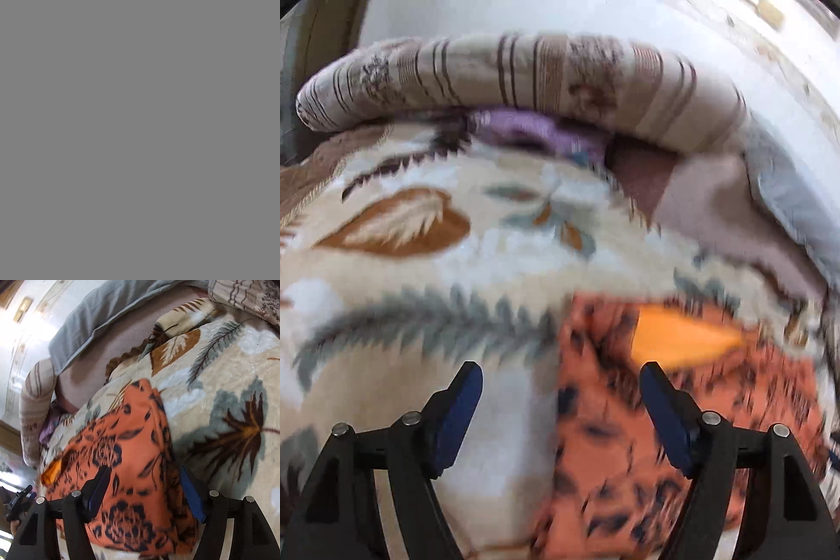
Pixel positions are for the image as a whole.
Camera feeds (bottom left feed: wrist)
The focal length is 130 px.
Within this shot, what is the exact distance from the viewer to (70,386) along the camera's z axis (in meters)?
0.51

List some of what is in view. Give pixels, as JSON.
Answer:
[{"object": "orange garment", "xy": [128, 465]}]

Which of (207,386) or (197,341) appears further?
(197,341)

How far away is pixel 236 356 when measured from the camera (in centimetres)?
15.4

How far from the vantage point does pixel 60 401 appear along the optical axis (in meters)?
0.57

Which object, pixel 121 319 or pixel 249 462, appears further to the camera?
pixel 121 319

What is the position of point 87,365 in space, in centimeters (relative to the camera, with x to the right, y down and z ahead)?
(-19.8, -21.1, 44.1)

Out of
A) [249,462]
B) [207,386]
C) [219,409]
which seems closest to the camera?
[249,462]

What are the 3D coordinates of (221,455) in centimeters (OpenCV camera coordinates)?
(8.9, 3.7, 12.2)

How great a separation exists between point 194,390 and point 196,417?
4.8 cm

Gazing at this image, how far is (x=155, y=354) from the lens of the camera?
0.32m

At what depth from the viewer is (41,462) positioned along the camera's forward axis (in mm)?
678

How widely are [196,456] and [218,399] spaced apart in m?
0.08

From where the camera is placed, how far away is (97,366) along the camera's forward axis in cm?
43.9

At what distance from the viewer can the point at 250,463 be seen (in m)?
0.09

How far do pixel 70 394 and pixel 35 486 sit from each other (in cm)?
75.3

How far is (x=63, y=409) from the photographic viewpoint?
0.63 metres

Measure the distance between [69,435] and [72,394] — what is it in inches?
7.13
